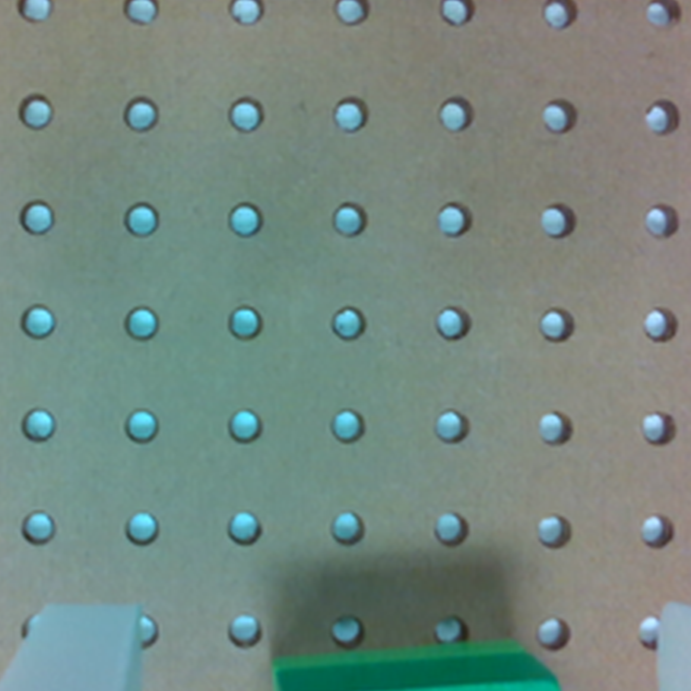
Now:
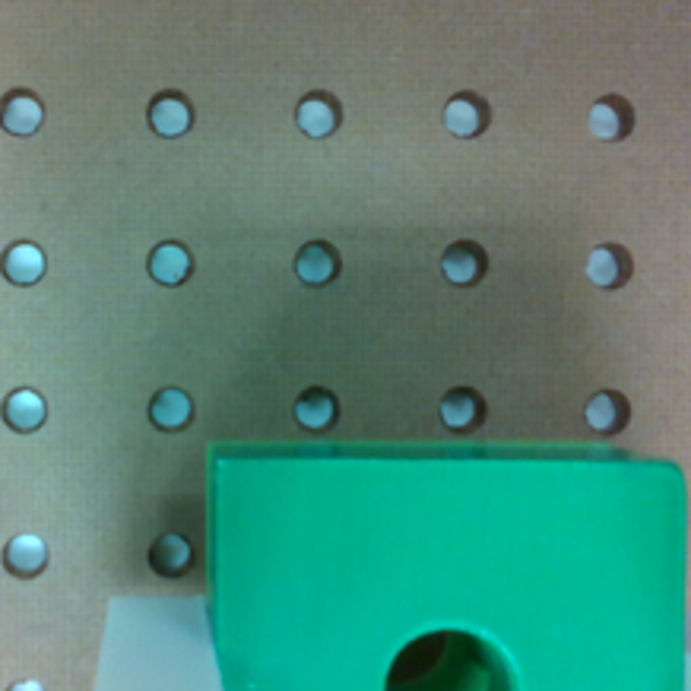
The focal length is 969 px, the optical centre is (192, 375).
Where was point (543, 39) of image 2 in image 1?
[508, 374]
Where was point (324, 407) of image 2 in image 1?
[353, 627]
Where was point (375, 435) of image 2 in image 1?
[389, 650]
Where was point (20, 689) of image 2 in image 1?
out of view
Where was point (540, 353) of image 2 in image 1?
[506, 592]
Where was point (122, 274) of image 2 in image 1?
[211, 536]
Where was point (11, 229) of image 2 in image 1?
[134, 505]
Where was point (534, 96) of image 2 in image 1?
[501, 413]
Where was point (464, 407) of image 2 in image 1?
[453, 627]
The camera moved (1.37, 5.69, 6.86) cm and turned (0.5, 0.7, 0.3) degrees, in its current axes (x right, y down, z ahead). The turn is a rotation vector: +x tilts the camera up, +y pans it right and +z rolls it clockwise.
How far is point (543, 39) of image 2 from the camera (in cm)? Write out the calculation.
Match in image 1: (508, 374)
Lens distortion: small
With the camera's turn undone = (508, 374) rotated by (-0.5, -0.7, -0.3) degrees = (495, 381)
Shift in y = 381 - 39 = 342 px
Pixels from centre = 381 - 375 = 6 px
Depth = (focal length · move down - pixels from centre · move ahead) / shift = (969 · 5.69 - 6 · 6.86) / 342 = (5513.61 - 41.16) / 342 = 5472.45 / 342 = 16.0 cm
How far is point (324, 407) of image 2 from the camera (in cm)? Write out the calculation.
Match in image 1: (353, 627)
Lens distortion: small
With the camera's turn undone = (353, 627) rotated by (-0.5, -0.7, -0.3) degrees = (343, 635)
Shift in y = 635 - 407 = 228 px
Pixels from centre = 635 - 375 = 260 px
Depth = (focal length · move down - pixels from centre · move ahead) / shift = (969 · 5.69 - 260 · 6.86) / 228 = (5513.61 - 1783.6) / 228 = 3730.01 / 228 = 16.4 cm
